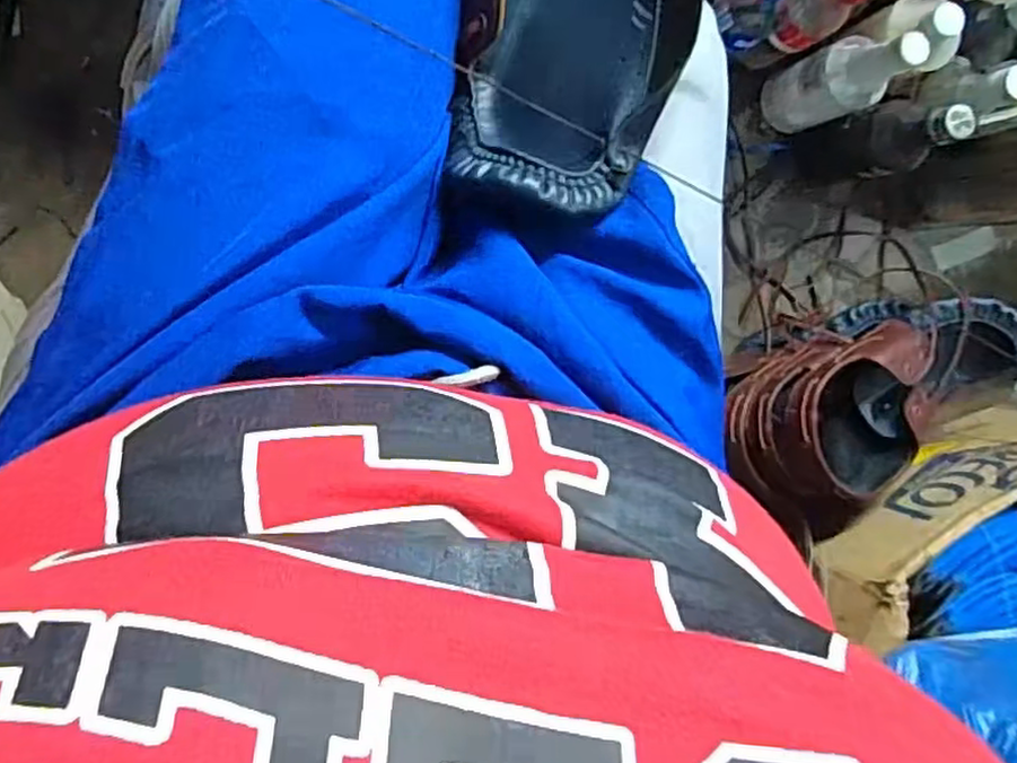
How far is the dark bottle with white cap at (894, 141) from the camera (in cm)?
73.6
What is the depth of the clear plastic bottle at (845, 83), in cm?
71.9
